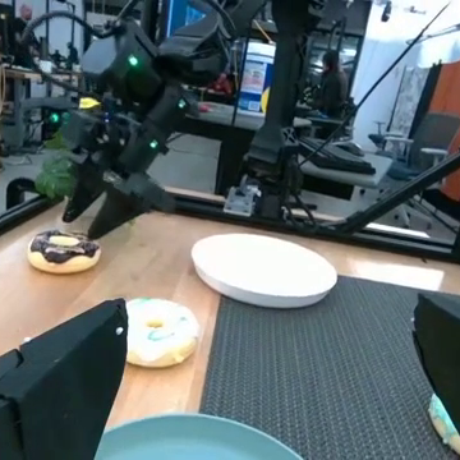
> To tow the yellow donut at (63, 253) closer to the centre of the photo, which side of it should the rope be tied to, left or right?
Right.
> If your eyes travel down the frame, which of the white donut at (165, 330) or the yellow donut at (63, 253) is the final one they meet?
The white donut.
